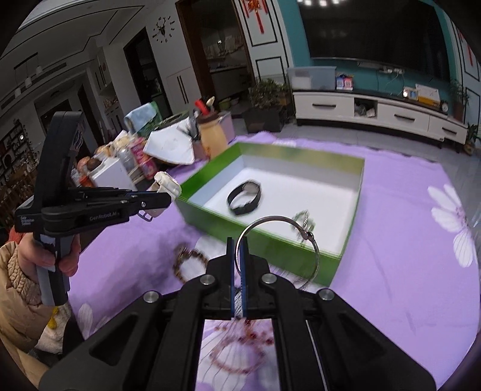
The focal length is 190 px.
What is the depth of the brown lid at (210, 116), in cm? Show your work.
Real size ≈ 5.7 cm
Edge pixels: (196, 121), (218, 114)
Size in pixels = √((218 − 196)² + (121 − 114)²) = 23 px
Depth = focal length × real size ÷ size in pixels = 190 × 5.7 ÷ 23 = 47.1 cm
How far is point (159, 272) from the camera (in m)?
0.27
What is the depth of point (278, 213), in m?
0.31
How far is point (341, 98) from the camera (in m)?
1.33
